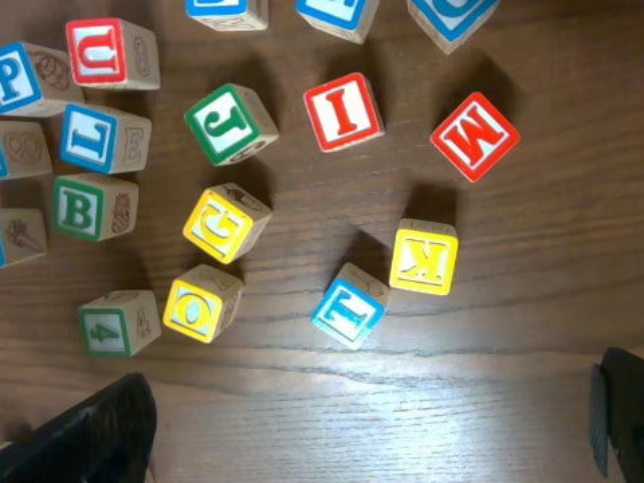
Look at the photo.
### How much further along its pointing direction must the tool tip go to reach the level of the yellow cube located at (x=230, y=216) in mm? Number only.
135

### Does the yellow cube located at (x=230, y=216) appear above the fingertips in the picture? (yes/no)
Yes

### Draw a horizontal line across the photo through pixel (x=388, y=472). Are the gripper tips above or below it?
Above

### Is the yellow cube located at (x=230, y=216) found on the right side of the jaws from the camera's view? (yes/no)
No

